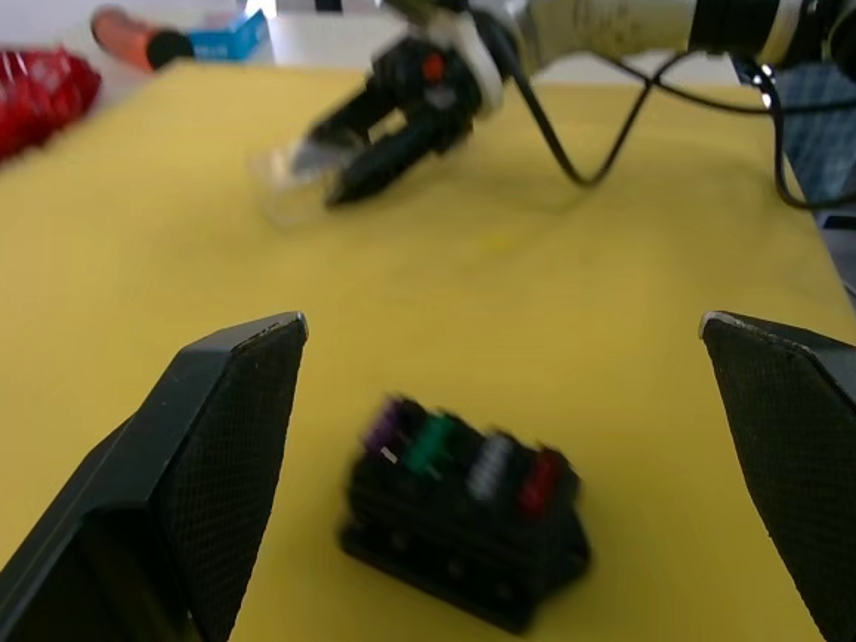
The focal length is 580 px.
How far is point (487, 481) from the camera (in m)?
0.168
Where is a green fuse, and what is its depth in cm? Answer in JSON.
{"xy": [428, 445], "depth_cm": 17.8}
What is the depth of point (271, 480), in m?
0.085
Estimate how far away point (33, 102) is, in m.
0.414
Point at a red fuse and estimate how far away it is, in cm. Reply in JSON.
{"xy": [543, 478], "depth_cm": 16.7}
